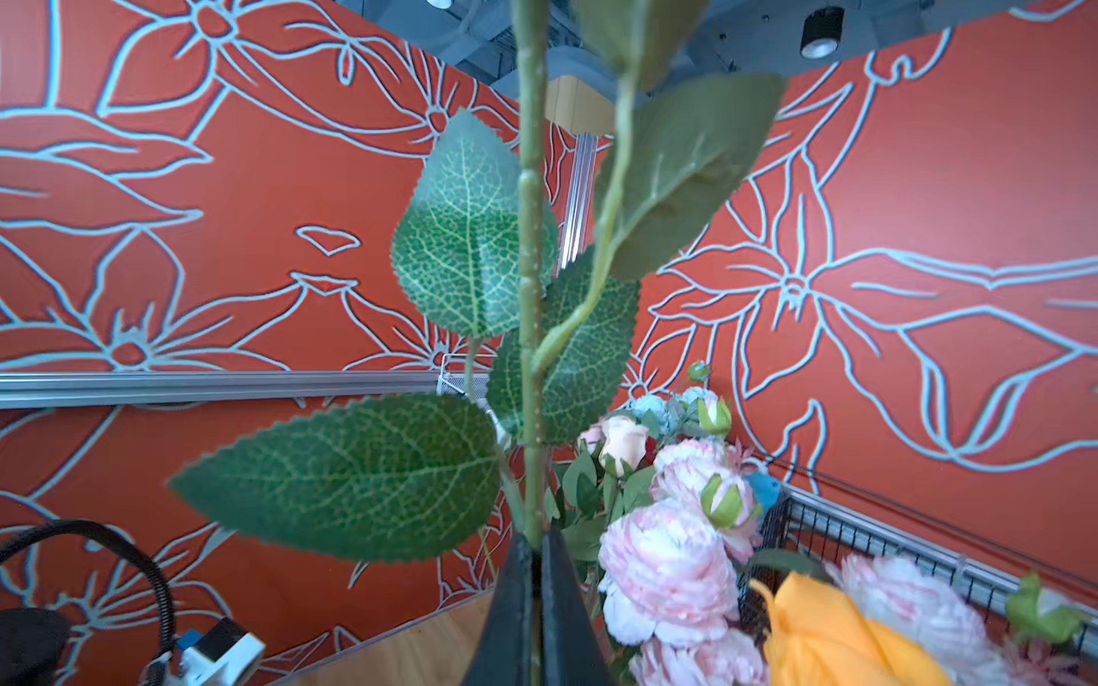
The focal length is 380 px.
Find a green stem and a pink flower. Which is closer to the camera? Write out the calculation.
Green stem: pixel (558, 336), depth: about 8.0 cm
Pink flower: pixel (669, 584), depth: about 19.7 cm
Depths: 8.0 < 19.7
Closer to the camera: green stem
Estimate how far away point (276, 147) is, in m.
0.53
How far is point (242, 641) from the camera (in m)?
0.33
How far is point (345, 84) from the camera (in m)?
0.57
